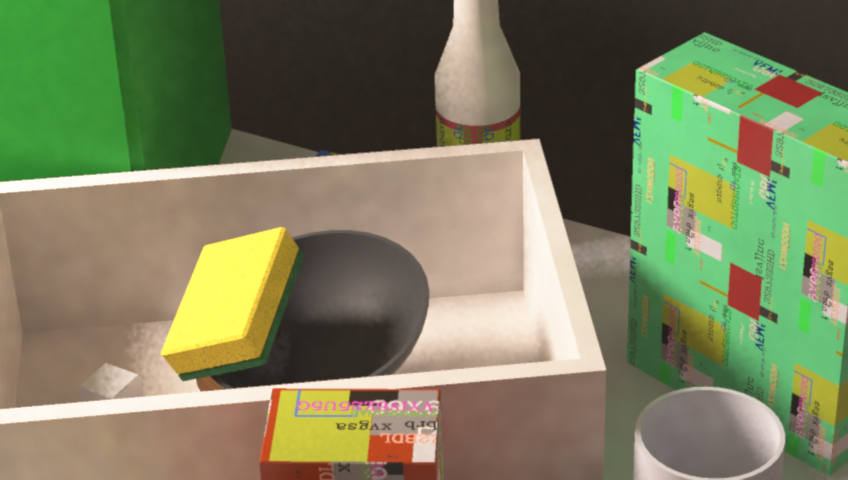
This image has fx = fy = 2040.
Compare the depth of the sponge at x=233, y=305 and the surface at x=367, y=466. Which is farther?
the sponge at x=233, y=305
Compare the depth of the surface at x=459, y=97 and the surface at x=177, y=397. Which is farther?
the surface at x=459, y=97
Compare the depth of the surface at x=121, y=468 and the surface at x=479, y=165. Which is farther?
the surface at x=479, y=165
